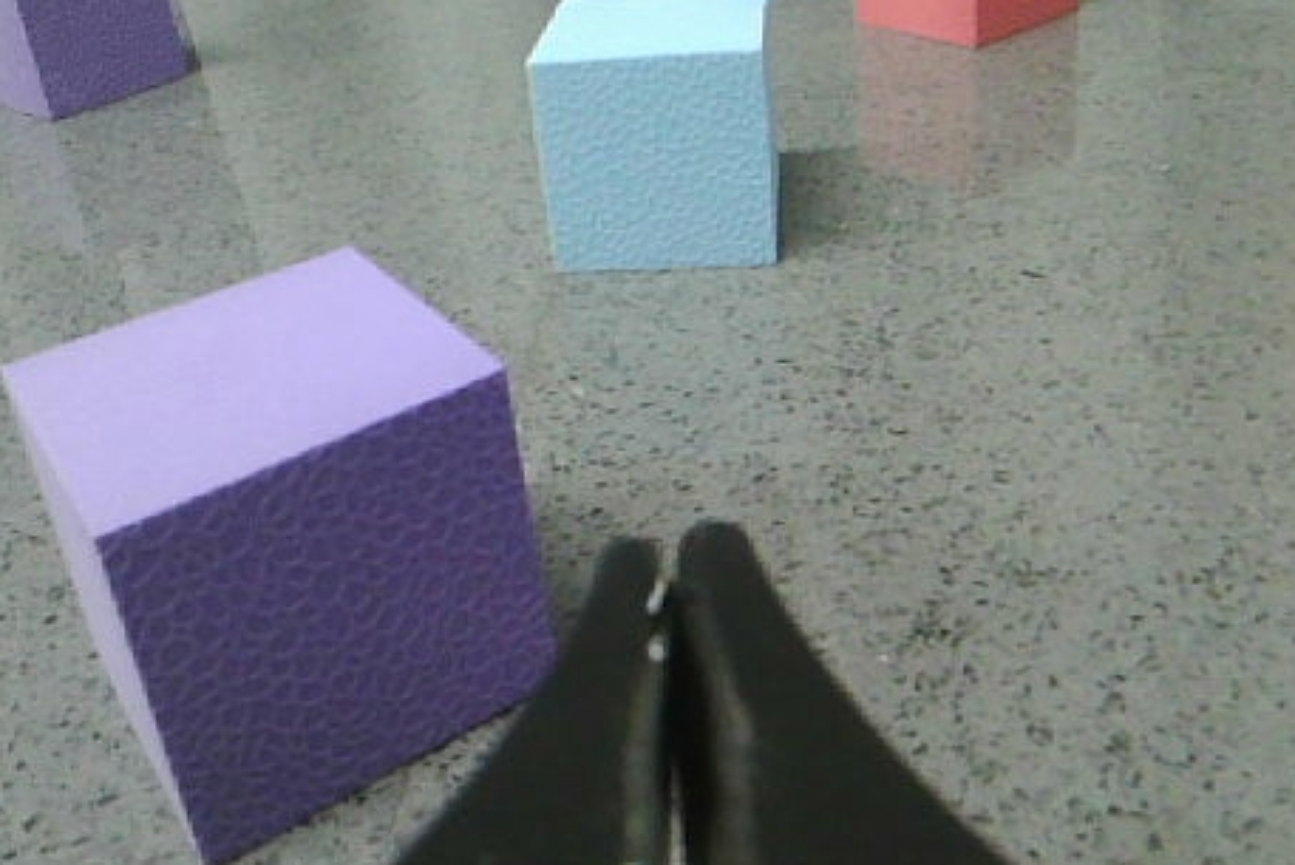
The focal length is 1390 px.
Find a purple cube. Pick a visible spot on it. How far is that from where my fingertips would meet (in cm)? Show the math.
Where the fingertips would meet: at (698, 640), depth ≈ 11.7 cm
Purple cube: at (290, 543), depth ≈ 19.5 cm
Forward = object depth − fingertip depth = 19.5 − 11.7 = 7.8 cm
Right of the fingertips ≈ -5.5 cm
Down from the fingertips ≈ 0.8 cm
Total distance = √(forward² + right² + down²) = √(7.8² + (-5.5)² + 0.8²) = 9.6 cm
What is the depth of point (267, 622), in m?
0.20
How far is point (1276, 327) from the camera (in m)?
0.32
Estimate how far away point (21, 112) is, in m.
0.55
